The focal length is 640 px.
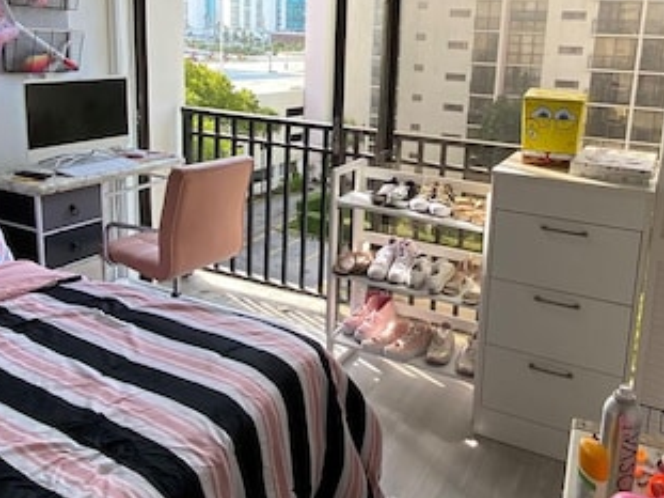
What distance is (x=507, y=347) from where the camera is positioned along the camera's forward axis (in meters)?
2.41

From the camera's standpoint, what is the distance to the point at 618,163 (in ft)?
6.90

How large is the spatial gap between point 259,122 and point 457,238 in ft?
4.76

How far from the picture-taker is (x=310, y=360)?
6.16 feet

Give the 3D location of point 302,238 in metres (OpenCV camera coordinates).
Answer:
(-0.16, -0.08, 3.79)

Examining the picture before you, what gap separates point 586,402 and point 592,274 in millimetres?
470

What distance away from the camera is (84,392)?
168cm

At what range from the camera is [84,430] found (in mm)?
1544

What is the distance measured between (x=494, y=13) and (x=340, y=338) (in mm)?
1619

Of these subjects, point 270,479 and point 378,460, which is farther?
point 378,460

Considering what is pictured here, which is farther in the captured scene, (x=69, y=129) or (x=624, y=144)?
(x=69, y=129)

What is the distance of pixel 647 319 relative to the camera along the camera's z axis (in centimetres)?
216

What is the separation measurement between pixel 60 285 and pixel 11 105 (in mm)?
1366

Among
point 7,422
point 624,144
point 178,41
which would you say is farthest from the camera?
point 178,41

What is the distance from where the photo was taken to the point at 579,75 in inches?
98.8

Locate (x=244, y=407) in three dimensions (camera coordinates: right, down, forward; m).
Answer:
(-0.20, 0.37, 1.64)

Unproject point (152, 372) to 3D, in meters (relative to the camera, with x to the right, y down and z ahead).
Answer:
(-0.46, 0.31, 1.75)

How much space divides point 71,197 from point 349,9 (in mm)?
1600

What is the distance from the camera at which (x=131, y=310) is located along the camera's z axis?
208cm

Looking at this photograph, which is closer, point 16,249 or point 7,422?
point 7,422

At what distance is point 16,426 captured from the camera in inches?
61.5

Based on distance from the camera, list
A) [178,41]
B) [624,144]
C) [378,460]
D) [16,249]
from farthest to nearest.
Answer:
[178,41], [16,249], [624,144], [378,460]

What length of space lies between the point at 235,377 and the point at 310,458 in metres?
0.32
